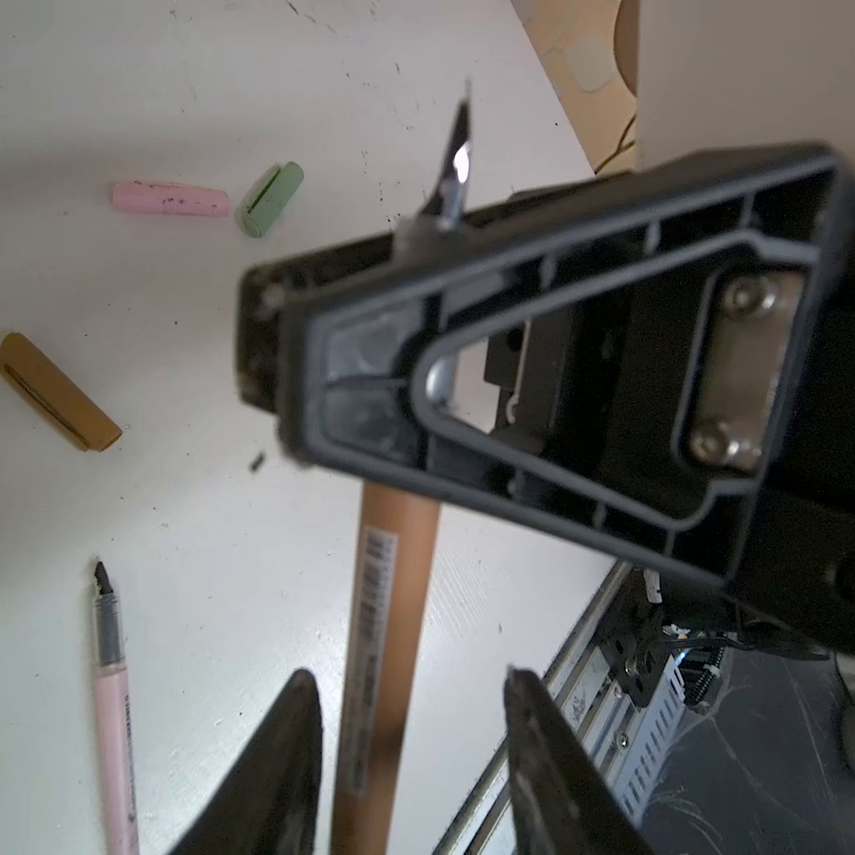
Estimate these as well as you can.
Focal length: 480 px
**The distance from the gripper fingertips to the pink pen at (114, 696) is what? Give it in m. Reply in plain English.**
The pink pen at (114, 696) is 0.171 m away.

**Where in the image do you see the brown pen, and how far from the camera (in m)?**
(389, 591), 0.074 m

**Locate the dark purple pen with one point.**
I don't see any dark purple pen in this image.

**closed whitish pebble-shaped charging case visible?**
no

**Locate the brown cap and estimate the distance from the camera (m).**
(57, 391), 0.211 m

